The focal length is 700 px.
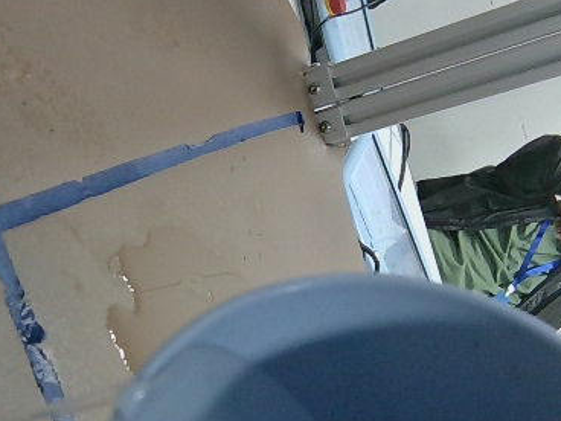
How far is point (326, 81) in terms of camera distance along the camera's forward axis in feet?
1.921

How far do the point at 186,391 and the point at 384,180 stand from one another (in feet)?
2.864

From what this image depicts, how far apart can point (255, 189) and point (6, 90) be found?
210 millimetres

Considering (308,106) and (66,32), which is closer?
(66,32)

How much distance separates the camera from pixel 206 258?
39.8 cm

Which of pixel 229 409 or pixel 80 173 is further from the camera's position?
pixel 80 173

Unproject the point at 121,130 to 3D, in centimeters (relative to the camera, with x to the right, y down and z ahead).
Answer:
(-8.0, -4.0, 35.5)

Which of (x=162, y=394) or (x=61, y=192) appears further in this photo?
(x=61, y=192)

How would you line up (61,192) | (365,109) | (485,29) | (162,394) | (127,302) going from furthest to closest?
(365,109)
(485,29)
(127,302)
(61,192)
(162,394)

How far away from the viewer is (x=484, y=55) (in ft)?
1.768

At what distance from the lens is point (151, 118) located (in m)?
0.383

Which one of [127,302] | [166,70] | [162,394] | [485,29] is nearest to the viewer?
[162,394]

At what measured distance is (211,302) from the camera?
1.286 feet

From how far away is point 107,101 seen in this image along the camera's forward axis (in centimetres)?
35.0

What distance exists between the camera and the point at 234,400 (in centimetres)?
18.1

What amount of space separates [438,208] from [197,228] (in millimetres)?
1459

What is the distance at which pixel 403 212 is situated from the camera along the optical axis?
1063 millimetres

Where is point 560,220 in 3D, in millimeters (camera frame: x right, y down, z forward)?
(704, 25, 1779)

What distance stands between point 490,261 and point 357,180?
3.127 ft

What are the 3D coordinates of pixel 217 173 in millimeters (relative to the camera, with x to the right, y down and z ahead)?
(-39, -23, 433)

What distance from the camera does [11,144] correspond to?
0.286 meters

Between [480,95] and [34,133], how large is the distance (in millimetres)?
363

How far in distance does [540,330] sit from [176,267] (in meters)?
0.228
